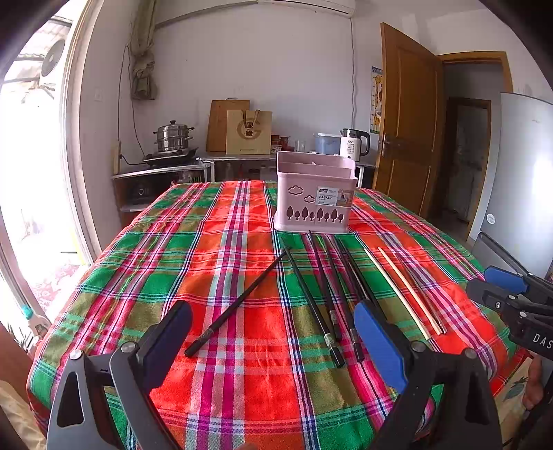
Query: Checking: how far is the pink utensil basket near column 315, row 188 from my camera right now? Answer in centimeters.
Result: 36.0
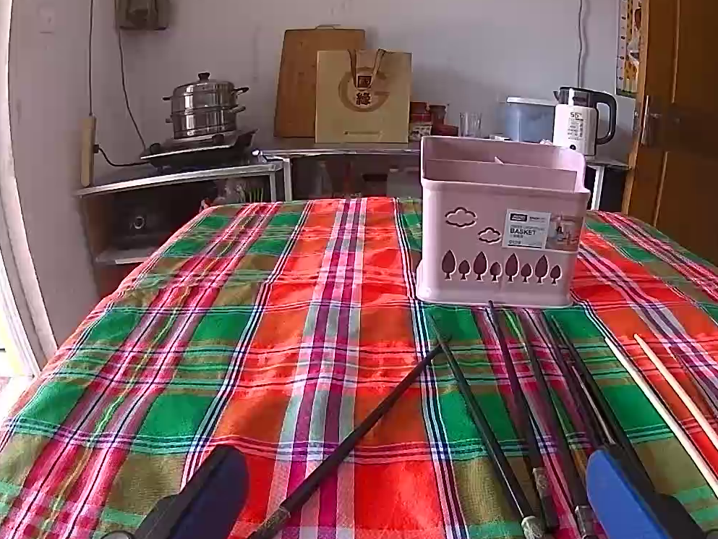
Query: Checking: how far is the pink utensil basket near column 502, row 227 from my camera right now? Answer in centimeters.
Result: 36.8
